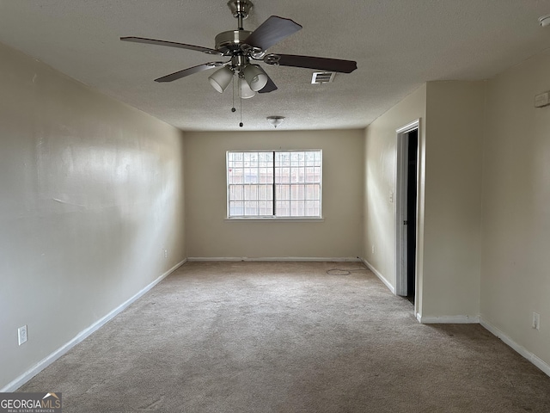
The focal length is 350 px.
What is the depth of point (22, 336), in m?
2.490
